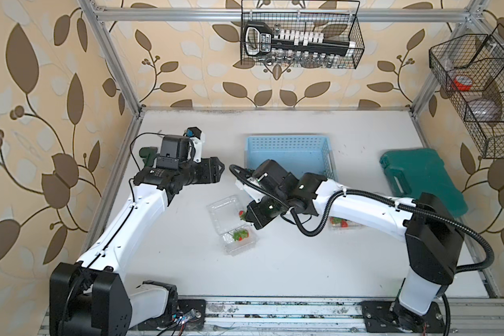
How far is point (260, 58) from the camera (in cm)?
89.0
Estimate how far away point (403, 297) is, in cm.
62.9
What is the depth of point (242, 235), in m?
0.874
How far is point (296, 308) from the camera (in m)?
0.769
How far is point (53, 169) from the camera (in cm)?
79.0
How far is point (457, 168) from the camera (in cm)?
101.9
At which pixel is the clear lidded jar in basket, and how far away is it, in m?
(475, 109), 0.735 m
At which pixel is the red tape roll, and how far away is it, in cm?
(461, 83), 82.9 cm
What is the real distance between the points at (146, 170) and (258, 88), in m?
0.697
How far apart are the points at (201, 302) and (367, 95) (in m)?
0.966
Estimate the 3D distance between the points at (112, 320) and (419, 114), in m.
1.290
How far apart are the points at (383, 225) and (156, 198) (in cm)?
40.7
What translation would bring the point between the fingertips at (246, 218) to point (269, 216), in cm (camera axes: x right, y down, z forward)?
6.1, -2.9, -9.2
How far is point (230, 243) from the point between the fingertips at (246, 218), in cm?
12.1
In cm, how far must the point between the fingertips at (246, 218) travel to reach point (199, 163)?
20.7
